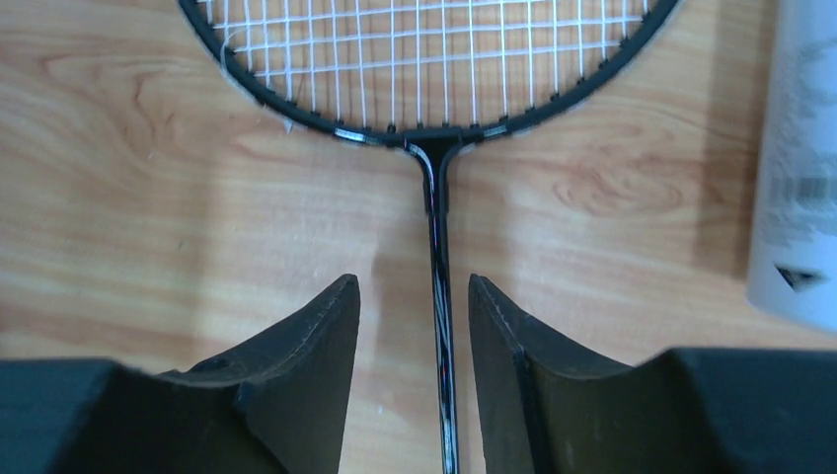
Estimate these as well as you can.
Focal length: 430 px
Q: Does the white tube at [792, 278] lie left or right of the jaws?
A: Relative to the end effector, the white tube at [792, 278] falls on the right.
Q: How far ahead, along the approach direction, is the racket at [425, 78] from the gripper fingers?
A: Only counting the approach direction, the racket at [425, 78] is forward of the fingertip plane by 6.3 cm.
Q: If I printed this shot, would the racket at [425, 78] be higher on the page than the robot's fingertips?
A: Yes.
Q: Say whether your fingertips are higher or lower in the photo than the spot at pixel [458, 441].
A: In the photo, the fingertips appear higher than the spot at pixel [458, 441].
